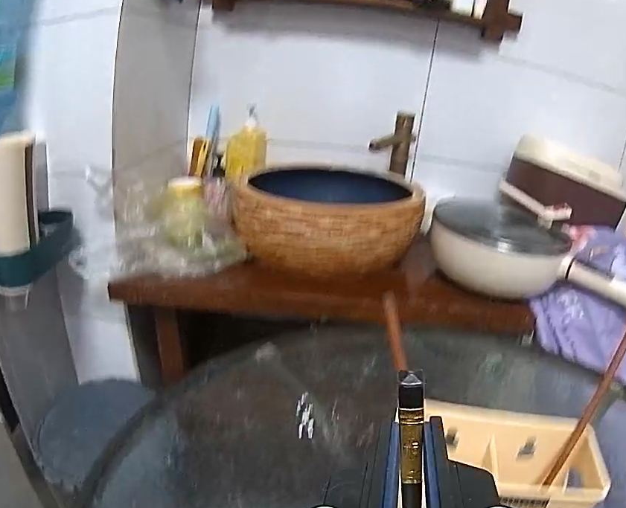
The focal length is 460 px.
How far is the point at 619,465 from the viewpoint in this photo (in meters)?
0.405

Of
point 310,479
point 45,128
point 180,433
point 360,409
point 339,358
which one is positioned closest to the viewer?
point 310,479

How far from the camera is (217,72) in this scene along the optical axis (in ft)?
3.573

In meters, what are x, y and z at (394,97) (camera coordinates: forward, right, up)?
(1.079, 0.186, 0.394)

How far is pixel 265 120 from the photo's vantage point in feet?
3.694

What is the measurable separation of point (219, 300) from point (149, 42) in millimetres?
535

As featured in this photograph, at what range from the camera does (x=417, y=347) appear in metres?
0.650

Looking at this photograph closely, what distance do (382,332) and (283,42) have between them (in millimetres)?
768

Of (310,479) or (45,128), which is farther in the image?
(45,128)

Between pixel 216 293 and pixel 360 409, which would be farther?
pixel 216 293

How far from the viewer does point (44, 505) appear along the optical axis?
29.01 inches

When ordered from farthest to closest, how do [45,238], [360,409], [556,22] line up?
1. [556,22]
2. [45,238]
3. [360,409]

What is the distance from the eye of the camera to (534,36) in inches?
38.59

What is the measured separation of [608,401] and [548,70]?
873mm

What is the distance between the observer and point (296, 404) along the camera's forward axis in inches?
20.76

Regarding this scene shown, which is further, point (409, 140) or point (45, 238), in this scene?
point (409, 140)

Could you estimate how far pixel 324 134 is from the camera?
3.705 ft

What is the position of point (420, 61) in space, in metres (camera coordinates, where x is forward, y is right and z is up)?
(1.041, 0.241, 0.484)

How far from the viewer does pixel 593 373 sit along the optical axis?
1.927 feet

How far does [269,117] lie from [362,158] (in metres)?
0.261

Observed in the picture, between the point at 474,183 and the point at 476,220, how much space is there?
35.3cm

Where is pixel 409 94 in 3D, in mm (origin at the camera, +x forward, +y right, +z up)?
(1075, 222, 401)

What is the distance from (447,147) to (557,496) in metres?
1.013
